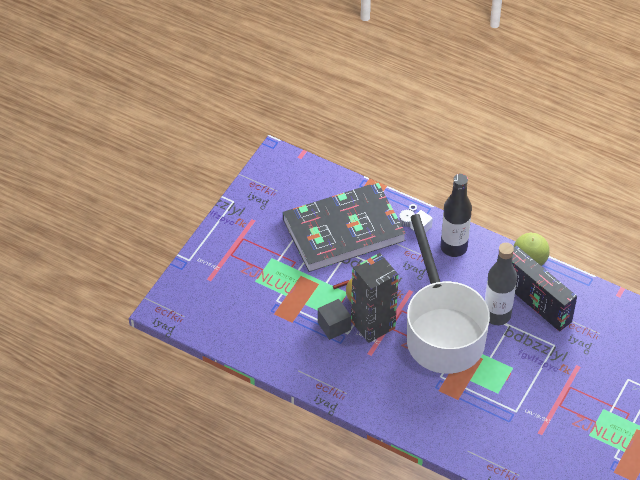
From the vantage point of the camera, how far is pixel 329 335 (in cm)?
380.6

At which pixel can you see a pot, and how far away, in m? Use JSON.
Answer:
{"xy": [445, 319], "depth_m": 3.847}

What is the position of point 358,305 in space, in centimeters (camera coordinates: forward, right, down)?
(376.4, 8.0, 13.6)

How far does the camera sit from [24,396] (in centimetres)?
455.0

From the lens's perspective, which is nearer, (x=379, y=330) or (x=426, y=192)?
(x=379, y=330)

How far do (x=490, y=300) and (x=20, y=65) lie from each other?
1991 millimetres

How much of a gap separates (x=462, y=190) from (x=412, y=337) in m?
0.327

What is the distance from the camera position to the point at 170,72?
17.110 feet

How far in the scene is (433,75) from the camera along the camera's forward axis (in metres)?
5.209

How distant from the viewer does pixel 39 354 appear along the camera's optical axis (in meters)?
4.626

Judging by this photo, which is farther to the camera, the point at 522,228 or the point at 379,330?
the point at 522,228

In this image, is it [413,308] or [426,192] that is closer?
[413,308]

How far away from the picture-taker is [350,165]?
16.424 ft

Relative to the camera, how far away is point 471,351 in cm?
372.5

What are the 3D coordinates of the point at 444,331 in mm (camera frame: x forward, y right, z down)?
(3829, 262, 193)

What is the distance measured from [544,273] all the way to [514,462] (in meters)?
0.419

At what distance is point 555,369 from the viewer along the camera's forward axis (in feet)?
12.388

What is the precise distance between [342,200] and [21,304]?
3.667ft
